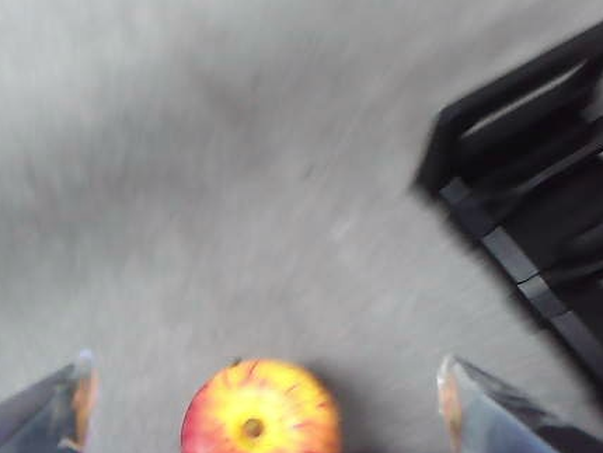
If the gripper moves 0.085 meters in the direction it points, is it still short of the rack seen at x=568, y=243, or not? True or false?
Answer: True
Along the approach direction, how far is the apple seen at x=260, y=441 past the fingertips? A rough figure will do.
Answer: 9 centimeters
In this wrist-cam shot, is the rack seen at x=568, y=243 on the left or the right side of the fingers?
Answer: Right
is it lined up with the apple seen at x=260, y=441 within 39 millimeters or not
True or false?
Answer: False
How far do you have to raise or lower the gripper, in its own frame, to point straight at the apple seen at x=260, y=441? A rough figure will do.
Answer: 9 centimeters down
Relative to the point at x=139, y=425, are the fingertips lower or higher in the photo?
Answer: Higher
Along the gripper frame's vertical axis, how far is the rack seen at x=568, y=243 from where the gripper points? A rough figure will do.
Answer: 4 centimeters down
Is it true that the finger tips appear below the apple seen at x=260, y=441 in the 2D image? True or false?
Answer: False
